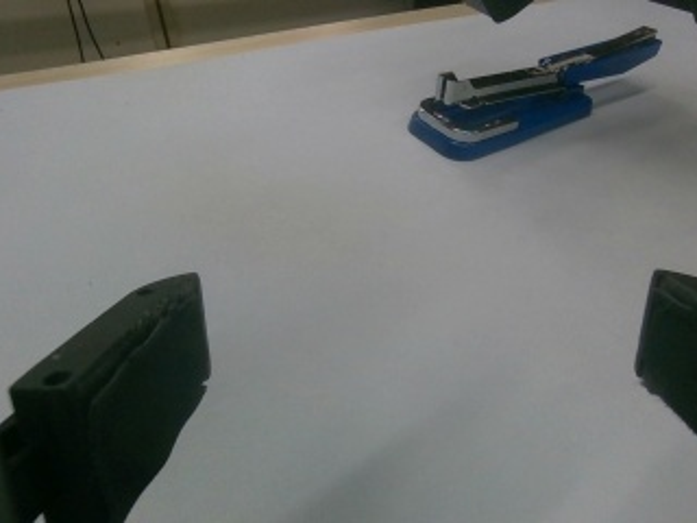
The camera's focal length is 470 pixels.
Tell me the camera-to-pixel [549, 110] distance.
0.307 meters

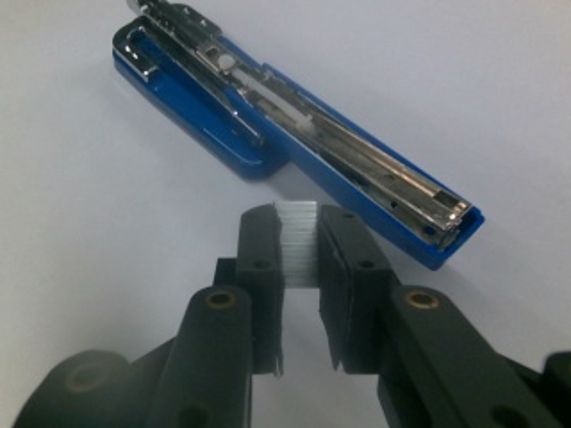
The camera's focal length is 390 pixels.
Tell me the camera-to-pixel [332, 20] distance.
0.239 meters

